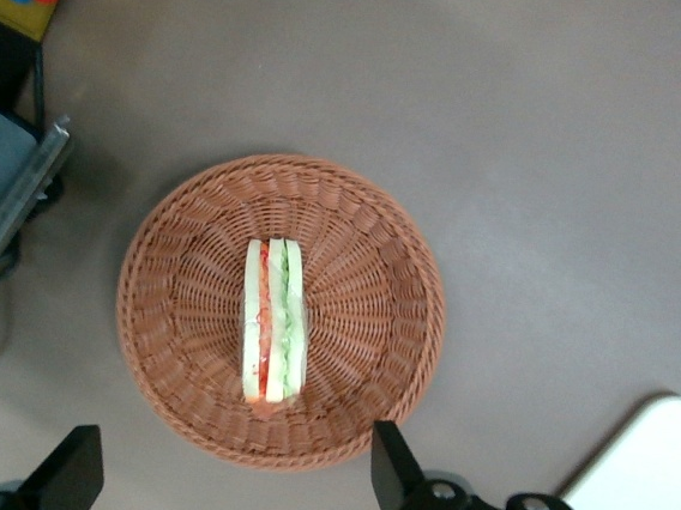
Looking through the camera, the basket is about 44 cm away.
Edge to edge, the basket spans 29 cm.
